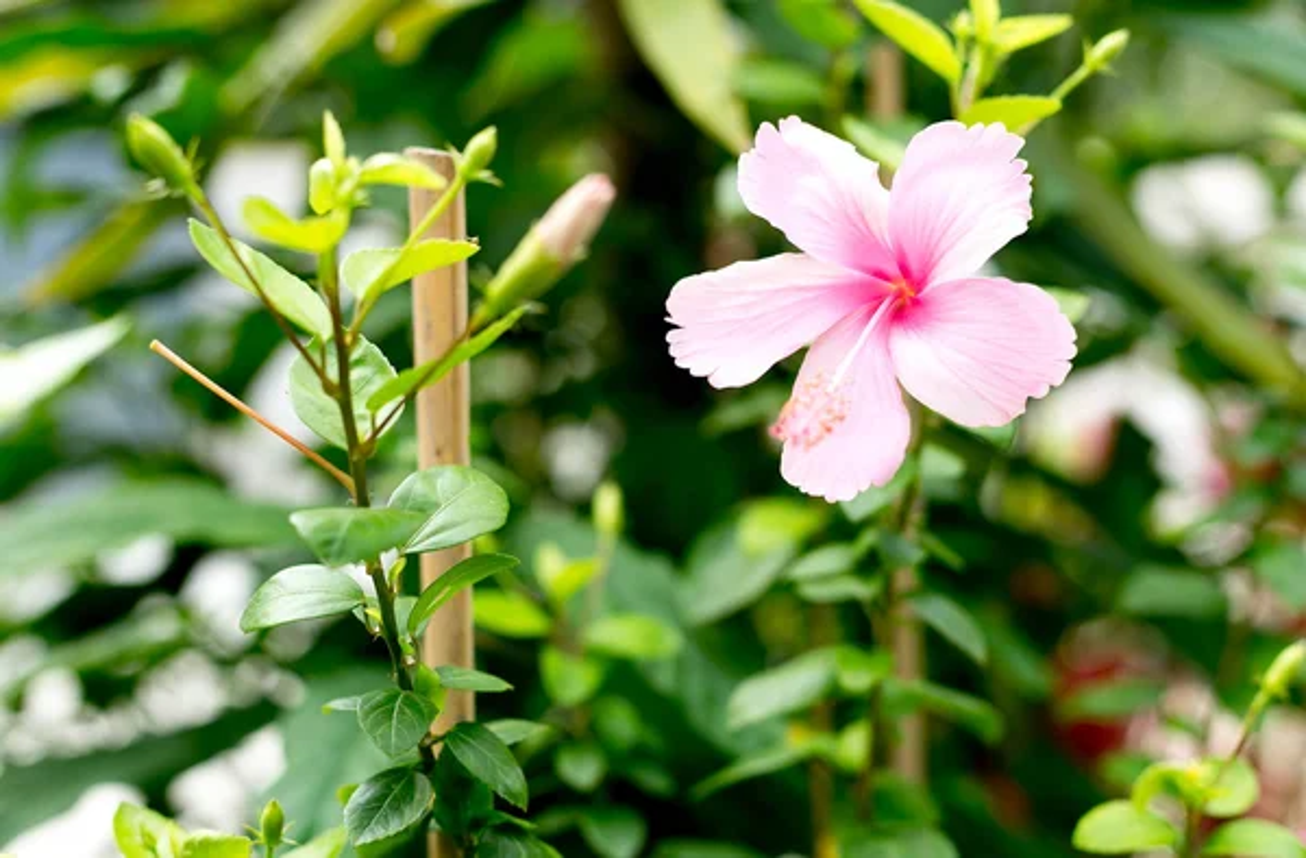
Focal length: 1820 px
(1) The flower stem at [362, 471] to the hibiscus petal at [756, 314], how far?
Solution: 4.9 inches
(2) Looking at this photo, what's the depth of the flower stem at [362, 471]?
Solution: 19.5 inches
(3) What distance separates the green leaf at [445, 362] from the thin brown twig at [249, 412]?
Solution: 2.5 inches
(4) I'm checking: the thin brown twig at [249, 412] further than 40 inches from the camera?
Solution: no
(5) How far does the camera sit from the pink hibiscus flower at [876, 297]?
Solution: 21.5 inches
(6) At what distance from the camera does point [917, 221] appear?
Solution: 20.6 inches
